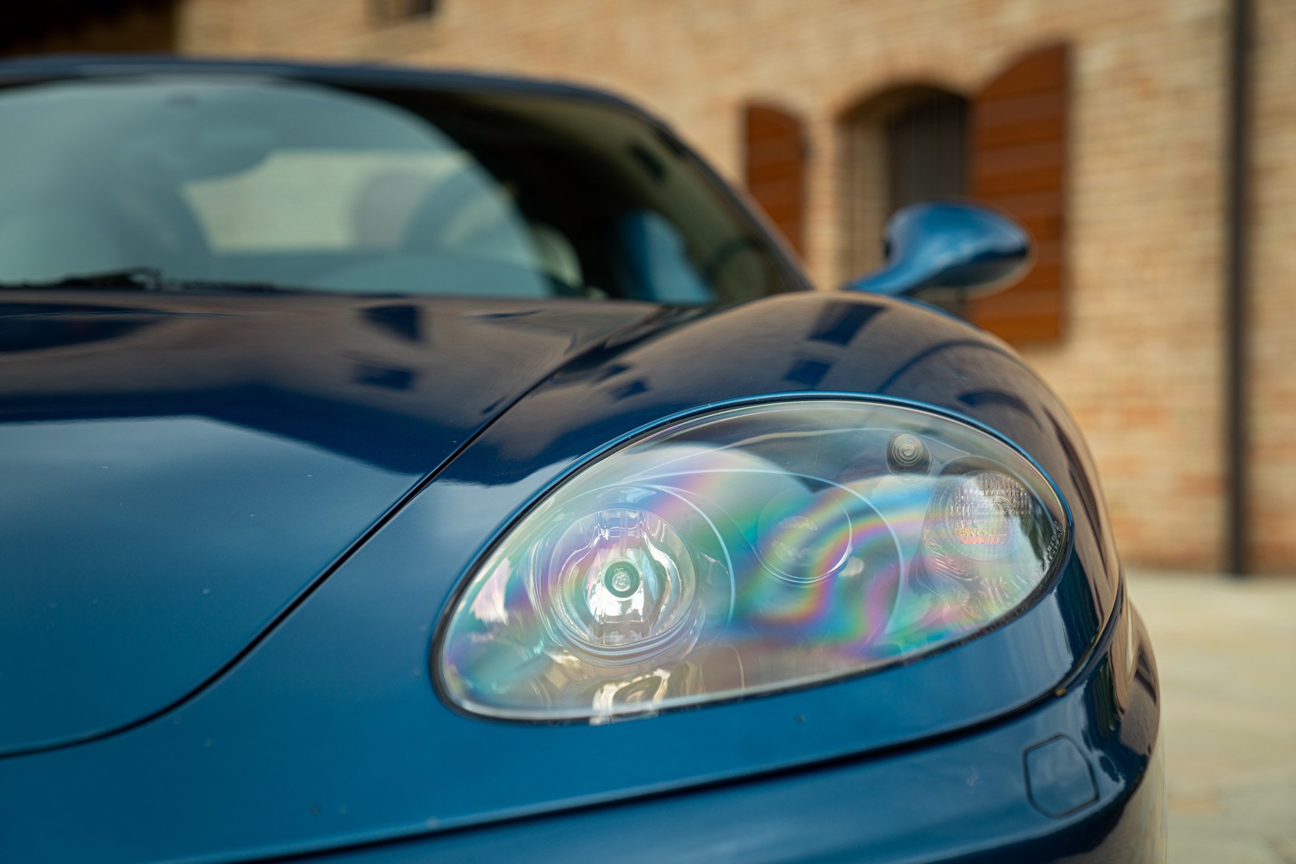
Q1. Which one is more distant from the lens: the clear headlight cover or the side mirror at (x=949, y=252)?
A. the clear headlight cover
B. the side mirror
A1. B

Q2. Give me a length estimate for the side mirror at (x=949, y=252).
A. 0.8 feet
B. 0.5 feet
C. 0.3 feet
A2. A

Q3. Please give distance of the clear headlight cover at (x=750, y=560) from the side mirror at (x=949, y=252).
A. 3.3 feet
B. 7.1 feet
A3. A

